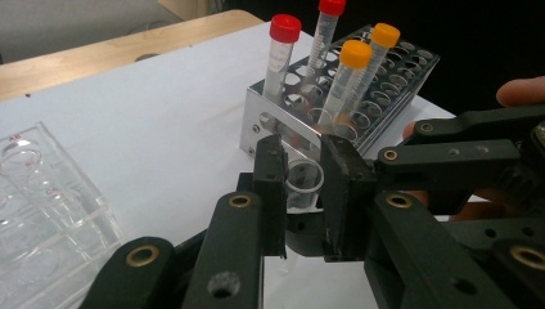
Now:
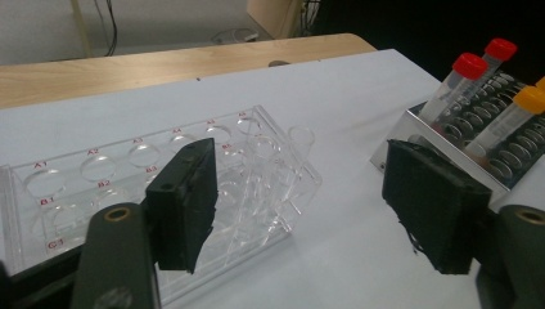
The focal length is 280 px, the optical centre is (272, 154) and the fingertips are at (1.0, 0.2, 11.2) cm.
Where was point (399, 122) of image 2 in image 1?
[246, 103]
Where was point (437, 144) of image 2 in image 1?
[282, 119]
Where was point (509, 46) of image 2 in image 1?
[338, 0]
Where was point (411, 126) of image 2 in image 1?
[258, 105]
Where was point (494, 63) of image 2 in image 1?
[329, 20]
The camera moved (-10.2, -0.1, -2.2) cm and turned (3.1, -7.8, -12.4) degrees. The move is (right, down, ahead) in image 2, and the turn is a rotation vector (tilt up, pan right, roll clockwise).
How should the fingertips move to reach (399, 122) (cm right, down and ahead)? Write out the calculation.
In image 1: (246, 103)
Lens distortion: small
Without the rotation = (246, 103) rotated by (-3.1, 7.8, 12.4) degrees = (294, 118)
Parallax in x = 294 − 399 = -105 px
Pixels from centre = 294 − 272 = 22 px
Depth = (focal length × move right − pixels from centre × move ahead) ÷ parallax = (280 × (-10.2) − 22 × (-2.2)) ÷ (-105) = (-2856 − (-48.4)) ÷ (-105) = -2807.6 ÷ (-105) = 26.7 cm
Right of the camera = (x − centre x) × depth ÷ focal length = (399 − 272) × 26.7 ÷ 280 = 12.1 cm
Down from the camera = (y − centre y) × depth ÷ focal length = (122 − 154) × 26.7 ÷ 280 = -3.1 cm
From the fingertips = (right, down, depth) − fingertips = (12.1, -3.1, 26.7) − (1.0, 0.2, 11.2) = (11.1, -3.3, 15.5) cm
Between the fingers? no
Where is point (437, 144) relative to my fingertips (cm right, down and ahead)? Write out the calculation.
In image 1: (282, 119)
Lens distortion: small
Without the rotation = (282, 119) rotated by (-3.1, 7.8, 12.4) degrees = (326, 141)
Parallax in x = 326 − 437 = -111 px
Pixels from centre = 326 − 272 = 54 px
Depth = (focal length × move right − pixels from centre × move ahead) ÷ parallax = (280 × (-10.2) − 54 × (-2.2)) ÷ (-111) = (-2856 − (-118.8)) ÷ (-111) = -2737.2 ÷ (-111) = 24.7 cm
Right of the camera = (x − centre x) × depth ÷ focal length = (437 − 272) × 24.7 ÷ 280 = 14.6 cm
Down from the camera = (y − centre y) × depth ÷ focal length = (144 − 154) × 24.7 ÷ 280 = -0.9 cm
From the fingertips = (right, down, depth) − fingertips = (14.6, -0.9, 24.7) − (1.0, 0.2, 11.2) = (13.6, -1.1, 13.5) cm
Between the fingers? no
